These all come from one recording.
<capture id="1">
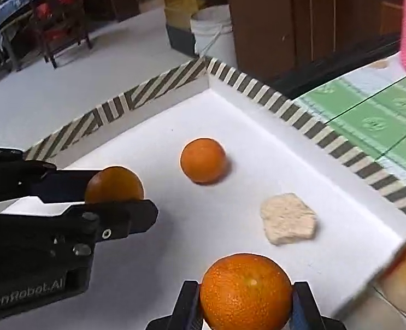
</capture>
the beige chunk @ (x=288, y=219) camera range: 0.183 metres
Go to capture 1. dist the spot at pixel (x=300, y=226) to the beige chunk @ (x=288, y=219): 0.008 metres
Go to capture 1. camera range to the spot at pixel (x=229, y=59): 1.824 metres
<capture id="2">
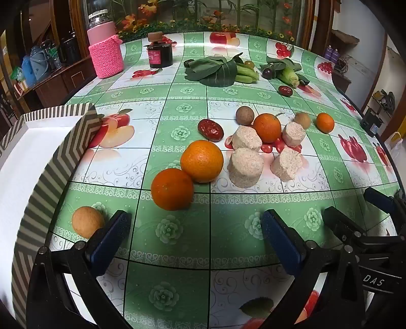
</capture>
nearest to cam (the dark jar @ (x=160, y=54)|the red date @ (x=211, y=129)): The red date
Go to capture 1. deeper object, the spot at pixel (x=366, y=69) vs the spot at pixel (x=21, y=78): The spot at pixel (x=21, y=78)
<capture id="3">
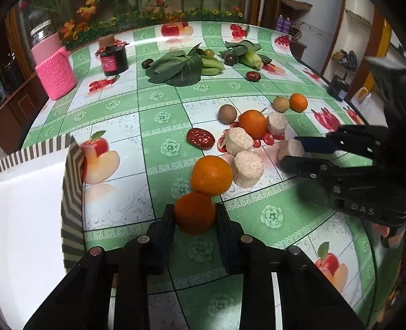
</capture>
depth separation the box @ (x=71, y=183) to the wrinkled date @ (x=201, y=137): 0.050 metres
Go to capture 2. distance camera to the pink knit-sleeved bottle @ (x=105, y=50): 0.238 metres
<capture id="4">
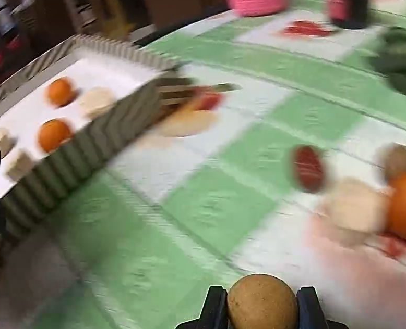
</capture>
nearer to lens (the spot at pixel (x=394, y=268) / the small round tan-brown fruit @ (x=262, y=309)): The small round tan-brown fruit @ (x=262, y=309)
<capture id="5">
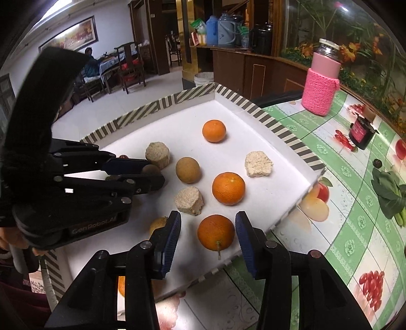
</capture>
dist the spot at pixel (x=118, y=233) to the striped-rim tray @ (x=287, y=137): 0.225 metres
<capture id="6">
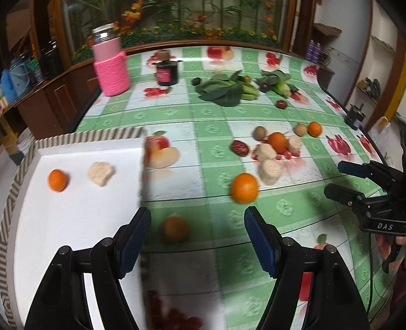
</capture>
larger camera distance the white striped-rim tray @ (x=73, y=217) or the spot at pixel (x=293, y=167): The spot at pixel (x=293, y=167)
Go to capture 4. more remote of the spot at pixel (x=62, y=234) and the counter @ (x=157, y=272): The spot at pixel (x=62, y=234)
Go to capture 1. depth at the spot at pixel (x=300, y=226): 0.181 metres
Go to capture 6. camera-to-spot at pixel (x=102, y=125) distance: 0.263 metres
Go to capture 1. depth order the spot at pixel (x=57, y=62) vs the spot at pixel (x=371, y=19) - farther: The spot at pixel (x=57, y=62)
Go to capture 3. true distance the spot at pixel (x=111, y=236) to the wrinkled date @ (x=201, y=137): 0.121 metres
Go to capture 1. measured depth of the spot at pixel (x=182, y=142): 0.266 metres
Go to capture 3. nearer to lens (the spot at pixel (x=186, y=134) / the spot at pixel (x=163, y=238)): The spot at pixel (x=163, y=238)
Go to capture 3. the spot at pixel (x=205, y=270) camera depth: 0.103 metres
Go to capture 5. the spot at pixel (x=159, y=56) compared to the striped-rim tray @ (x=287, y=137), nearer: The striped-rim tray @ (x=287, y=137)
